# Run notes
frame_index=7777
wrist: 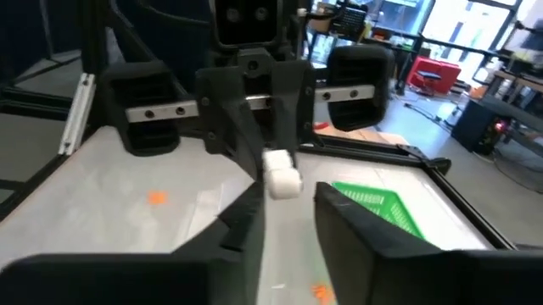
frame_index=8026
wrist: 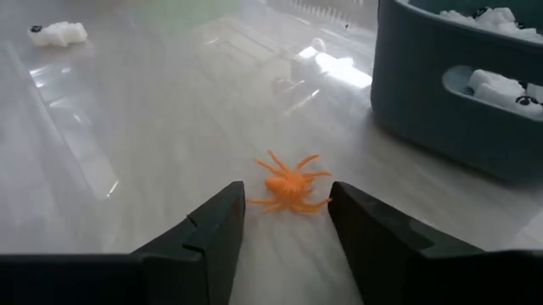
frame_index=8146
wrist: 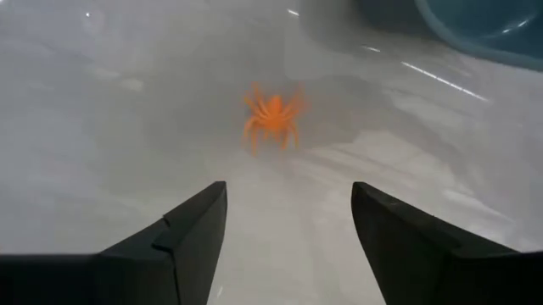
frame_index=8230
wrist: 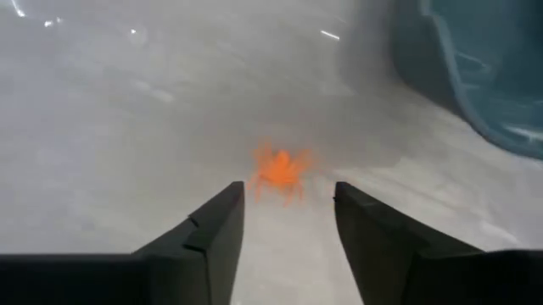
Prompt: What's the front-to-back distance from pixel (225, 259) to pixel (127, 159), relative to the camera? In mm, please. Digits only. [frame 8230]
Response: 64

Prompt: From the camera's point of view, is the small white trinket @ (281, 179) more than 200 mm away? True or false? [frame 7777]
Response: false

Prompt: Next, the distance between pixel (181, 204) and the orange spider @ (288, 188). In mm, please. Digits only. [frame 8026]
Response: 45

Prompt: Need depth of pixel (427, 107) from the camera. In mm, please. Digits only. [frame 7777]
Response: 3878

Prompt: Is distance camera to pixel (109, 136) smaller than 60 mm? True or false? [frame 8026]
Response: false

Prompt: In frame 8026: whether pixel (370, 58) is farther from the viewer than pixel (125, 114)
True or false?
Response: true

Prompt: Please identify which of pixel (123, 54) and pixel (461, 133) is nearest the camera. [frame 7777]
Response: pixel (123, 54)

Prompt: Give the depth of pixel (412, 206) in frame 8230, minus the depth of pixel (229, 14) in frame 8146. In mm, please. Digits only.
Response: 24

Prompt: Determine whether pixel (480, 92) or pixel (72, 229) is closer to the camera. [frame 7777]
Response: pixel (72, 229)

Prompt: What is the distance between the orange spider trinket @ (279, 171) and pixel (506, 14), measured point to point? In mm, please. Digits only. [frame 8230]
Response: 113

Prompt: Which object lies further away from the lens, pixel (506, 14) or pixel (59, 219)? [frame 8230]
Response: pixel (59, 219)

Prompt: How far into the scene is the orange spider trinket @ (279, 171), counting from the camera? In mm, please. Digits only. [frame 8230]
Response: 138

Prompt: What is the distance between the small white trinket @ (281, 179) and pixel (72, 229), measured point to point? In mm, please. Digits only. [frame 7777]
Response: 349

